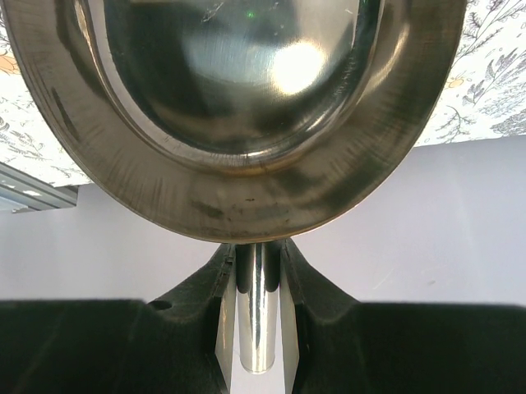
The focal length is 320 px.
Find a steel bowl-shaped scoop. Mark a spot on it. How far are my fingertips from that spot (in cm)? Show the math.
Where the fingertips would meet: at (260, 242), depth ≈ 14.9 cm
Steel bowl-shaped scoop: at (240, 121), depth ≈ 12.5 cm
Ahead = object depth - fingertip depth = 12.5 - 14.9 = -2.4 cm
Right of the fingertips ≈ -0.7 cm
Down from the fingertips ≈ -5.0 cm
Straight-line distance = √(ahead² + right² + down²) = √((-2.4)² + (-0.7)² + (-5.0)²) = 5.6 cm
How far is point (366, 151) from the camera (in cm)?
12.2
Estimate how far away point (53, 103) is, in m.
0.094
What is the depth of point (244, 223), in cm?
11.5
